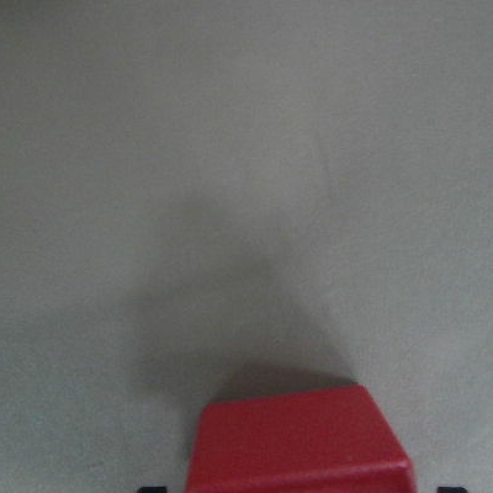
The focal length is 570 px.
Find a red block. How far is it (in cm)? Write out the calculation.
Location: (319, 440)
Endpoints: (196, 439), (396, 439)
Size in pixels = 396 − 196 = 200 px
Real size ≈ 4.9 cm
Distance = focal length × real size / size in pixels = 570 × 4.9 / 200 = 14.0 cm
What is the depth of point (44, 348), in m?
0.167
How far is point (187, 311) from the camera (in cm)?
16.8
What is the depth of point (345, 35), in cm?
16.9
